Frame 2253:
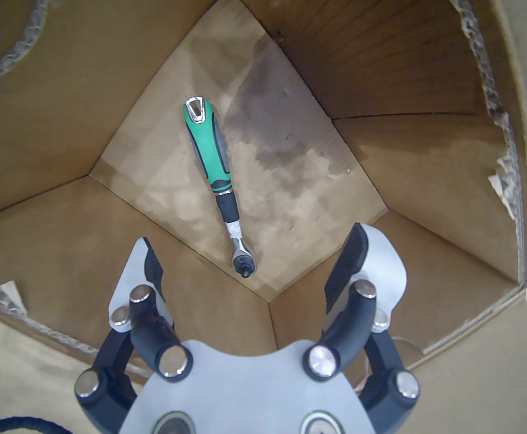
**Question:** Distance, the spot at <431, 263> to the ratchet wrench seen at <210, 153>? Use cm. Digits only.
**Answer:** 25.5

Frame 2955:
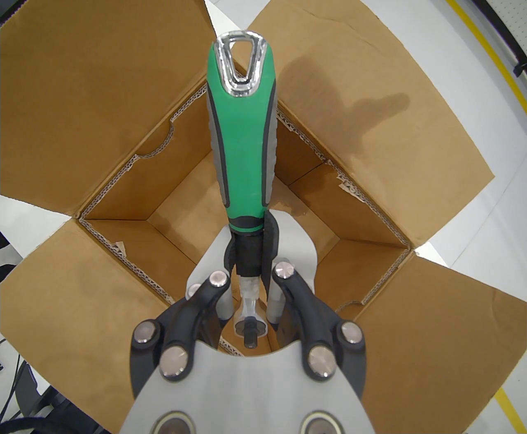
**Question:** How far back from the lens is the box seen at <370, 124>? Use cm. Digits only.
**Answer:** 19.8

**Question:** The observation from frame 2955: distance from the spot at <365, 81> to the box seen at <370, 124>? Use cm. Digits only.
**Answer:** 4.3

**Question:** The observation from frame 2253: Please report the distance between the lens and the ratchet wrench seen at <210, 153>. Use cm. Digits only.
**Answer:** 18.5

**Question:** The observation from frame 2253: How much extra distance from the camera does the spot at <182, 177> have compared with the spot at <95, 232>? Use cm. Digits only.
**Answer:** 5.1

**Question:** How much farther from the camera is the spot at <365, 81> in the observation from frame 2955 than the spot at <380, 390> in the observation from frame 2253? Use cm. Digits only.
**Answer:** 12.7

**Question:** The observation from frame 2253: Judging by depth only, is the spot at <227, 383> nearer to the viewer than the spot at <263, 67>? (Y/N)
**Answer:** Y

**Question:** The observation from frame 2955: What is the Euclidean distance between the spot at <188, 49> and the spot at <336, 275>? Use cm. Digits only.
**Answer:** 33.3

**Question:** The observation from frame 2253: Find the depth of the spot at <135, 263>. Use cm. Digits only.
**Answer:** 9.5

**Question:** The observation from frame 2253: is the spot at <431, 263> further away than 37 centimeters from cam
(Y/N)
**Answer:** N

